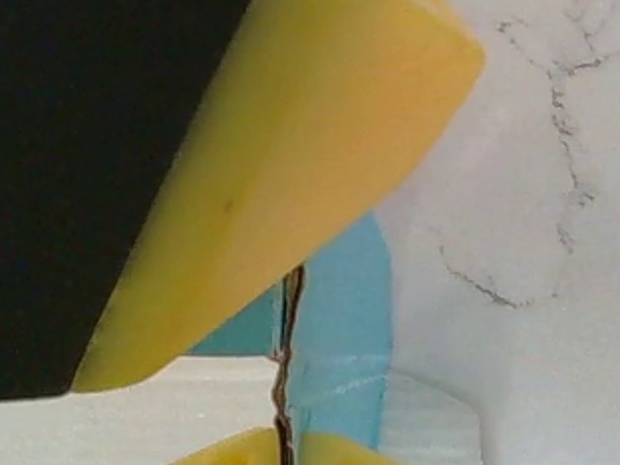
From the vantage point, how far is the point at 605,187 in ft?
0.64

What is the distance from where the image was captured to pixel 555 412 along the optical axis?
18.7 centimetres

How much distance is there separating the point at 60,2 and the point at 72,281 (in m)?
0.02

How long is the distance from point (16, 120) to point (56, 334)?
15 millimetres

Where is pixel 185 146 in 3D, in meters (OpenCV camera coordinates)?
(-0.006, -0.004, 0.039)

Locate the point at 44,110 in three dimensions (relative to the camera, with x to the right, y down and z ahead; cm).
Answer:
(-1.2, -0.6, 3.6)

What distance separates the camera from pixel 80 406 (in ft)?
0.67

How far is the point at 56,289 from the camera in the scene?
0.04 metres

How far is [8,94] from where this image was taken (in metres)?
0.04

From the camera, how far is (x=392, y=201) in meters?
0.20

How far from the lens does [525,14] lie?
0.21m

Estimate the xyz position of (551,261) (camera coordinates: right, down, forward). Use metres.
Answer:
(0.059, 0.007, 0.194)

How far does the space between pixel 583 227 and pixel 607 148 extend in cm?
2.1

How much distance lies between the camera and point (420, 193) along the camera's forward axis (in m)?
0.20

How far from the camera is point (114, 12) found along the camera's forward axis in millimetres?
33
